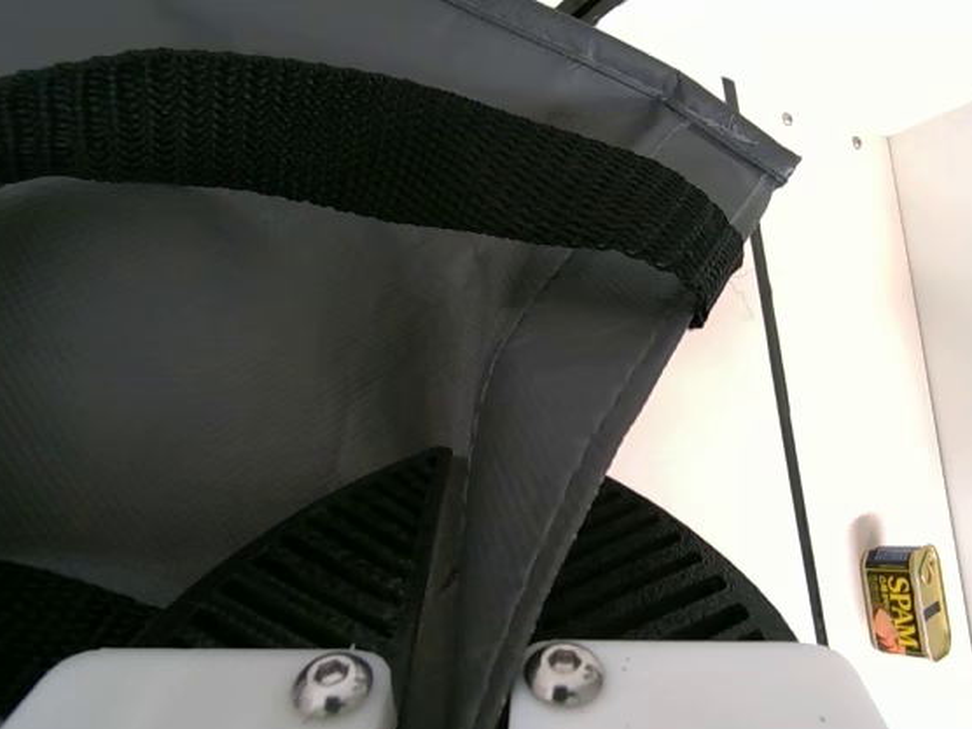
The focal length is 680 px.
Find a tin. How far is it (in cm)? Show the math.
Position in the image: (908, 605)
Endpoints: (897, 545), (913, 656)
Size in pixels = sqrt((913 - 897)**2 + (656 - 545)**2) = 112 px
Real size ~ 9.6 cm
Distance = focal length * real size / size in pixels = 680 * 9.6 / 112 = 58.3 cm
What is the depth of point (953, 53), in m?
0.604
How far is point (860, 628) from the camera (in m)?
0.607
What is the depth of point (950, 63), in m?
0.625
